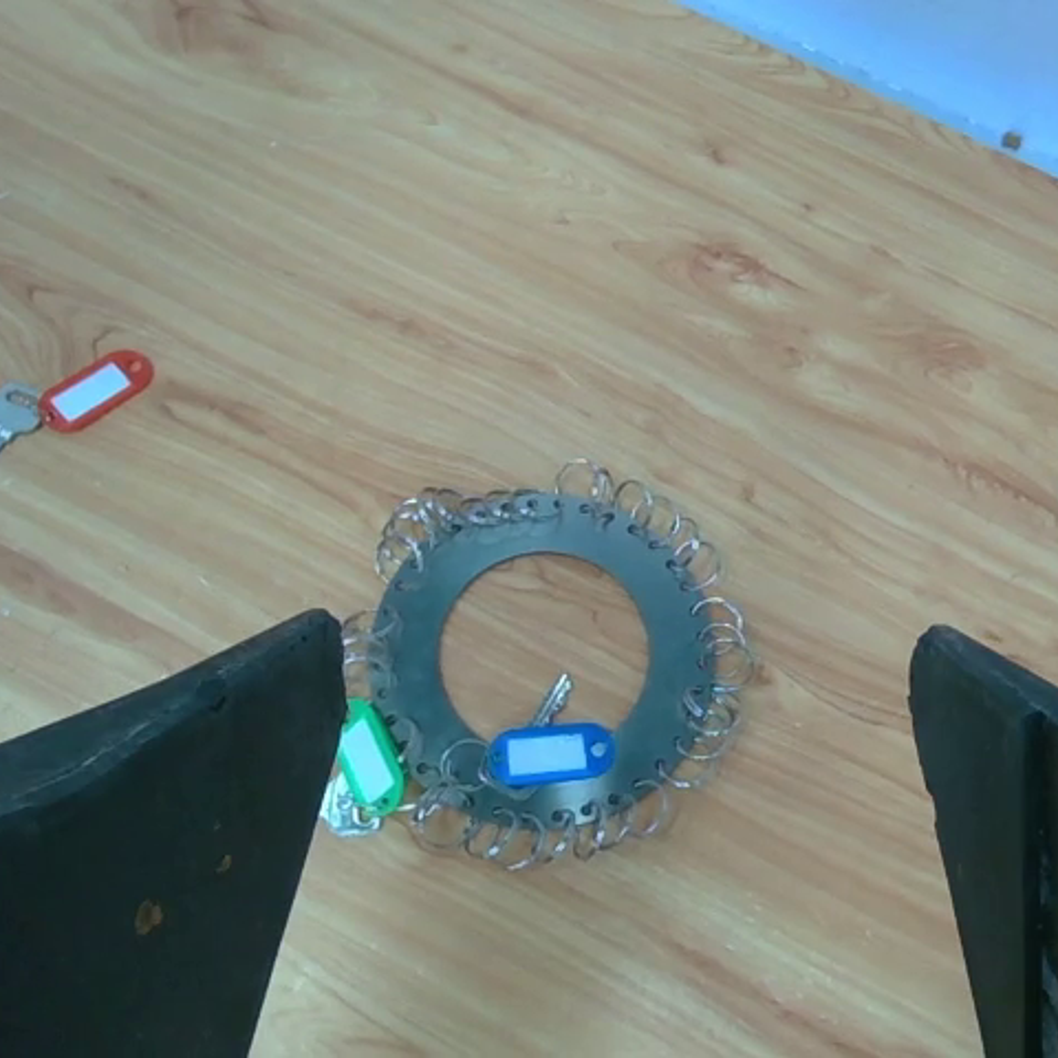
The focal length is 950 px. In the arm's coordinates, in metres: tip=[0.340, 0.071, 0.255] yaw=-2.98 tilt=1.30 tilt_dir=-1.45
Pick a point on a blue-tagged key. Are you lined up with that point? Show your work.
Blue-tagged key: pixel (538, 754)
Going straight down, the gripper lands at: (564, 816)
Gap right in the image: about -0.010 m
Gap up in the image: about 0.023 m
Image right, in the arm's axes = (cos(yaw), sin(yaw)) = (cos(-2.98), sin(-2.98)) = (-0.987, -0.161)
Image up, in the arm's axes = (-sin(yaw), cos(yaw)) = (0.161, -0.987)
Move = gap right * image right + gap up * image up = -0.010 * (-0.987, -0.161) + 0.023 * (0.161, -0.987) = (0.014, -0.021) m
Target = tip + move = (0.340, 0.071) + (0.014, -0.021) = (0.354, 0.050) m
Length of the move = sqrt(0.014^2 + (-0.021)^2) = 0.025 m
Lined up (within 0.02 m)? 0.025 >= 0.02, so no
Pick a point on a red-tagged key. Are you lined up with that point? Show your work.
Red-tagged key: pixel (117, 375)
Going straight down, the gripper lands at: (564, 816)
Gap right in the image: about -0.202 m
Gap up in the image: about 0.181 m
Image right, in the arm's axes = (cos(yaw), sin(yaw)) = (cos(-2.98), sin(-2.98)) = (-0.987, -0.161)
Image up, in the arm's axes = (-sin(yaw), cos(yaw)) = (0.161, -0.987)
Move = gap right * image right + gap up * image up = -0.202 * (-0.987, -0.161) + 0.181 * (0.161, -0.987) = (0.229, -0.146) m
Target = tip + move = (0.340, 0.071) + (0.229, -0.146) = (0.569, -0.075) m
Length of the move = sqrt(0.229^2 + (-0.146)^2) = 0.272 m
Lined up (within 0.02 m)? 0.272 >= 0.02, so no
